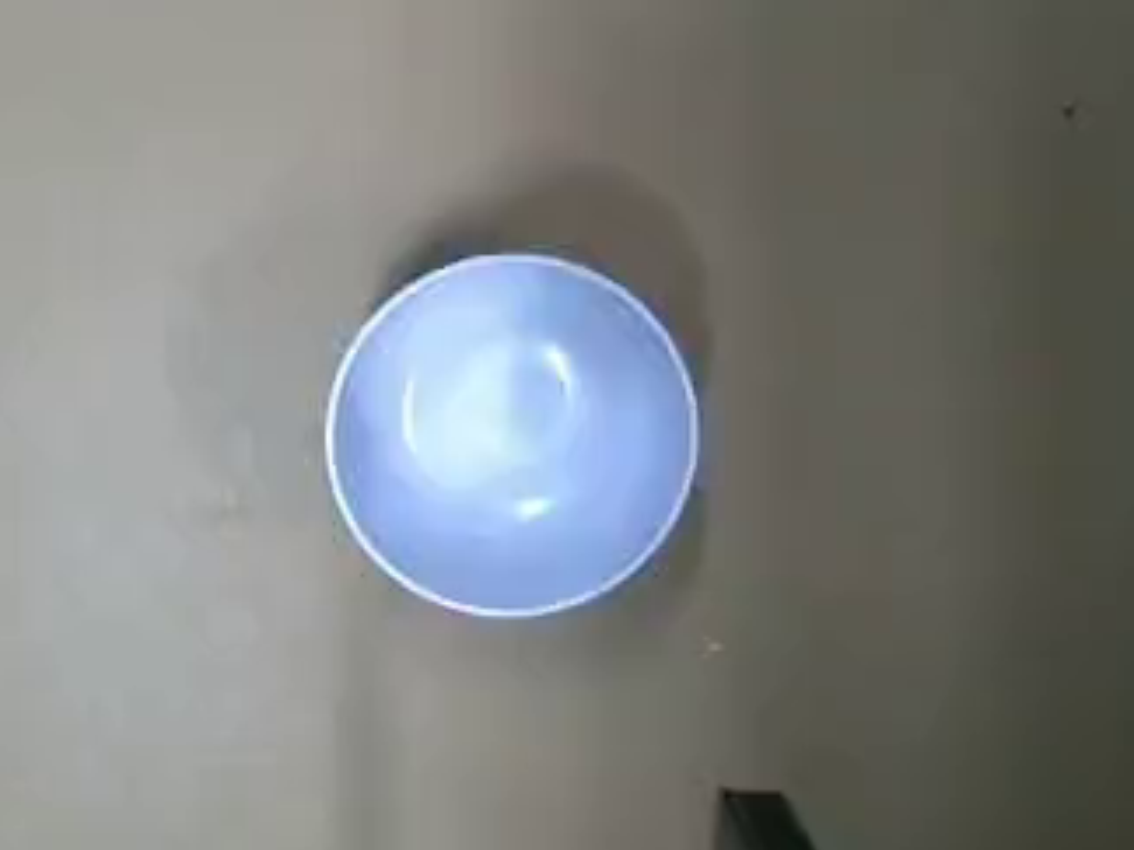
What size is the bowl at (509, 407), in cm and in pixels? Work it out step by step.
Real span ≈ 13.7 cm
Opposite edges: (327, 437), (698, 437)
Apparent span = 698 - 327 = 371 px
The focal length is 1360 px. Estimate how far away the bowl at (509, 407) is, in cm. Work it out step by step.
Distance from the camera = focal length · real span / apparent span = 1360 · 13.7 / 371 = 50.2 cm
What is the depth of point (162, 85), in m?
0.519
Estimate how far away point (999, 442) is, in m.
0.540
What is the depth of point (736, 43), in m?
0.514
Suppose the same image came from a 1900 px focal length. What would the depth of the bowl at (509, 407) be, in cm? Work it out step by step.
Distance from the camera = focal length · real span / apparent span = 1900 · 13.7 / 371 = 70.2 cm
